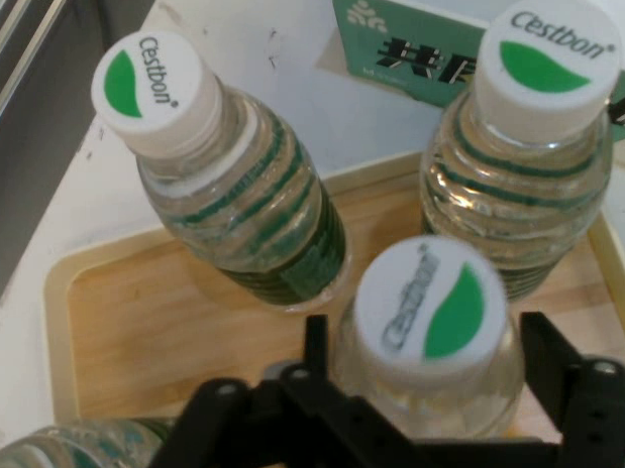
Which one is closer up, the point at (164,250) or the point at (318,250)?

Going with the point at (318,250).

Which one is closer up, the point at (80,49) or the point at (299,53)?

Going with the point at (299,53).

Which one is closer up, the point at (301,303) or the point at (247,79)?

Going with the point at (301,303).

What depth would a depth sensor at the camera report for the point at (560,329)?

Its depth is about 12 inches.

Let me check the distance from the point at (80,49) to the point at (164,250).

15 inches

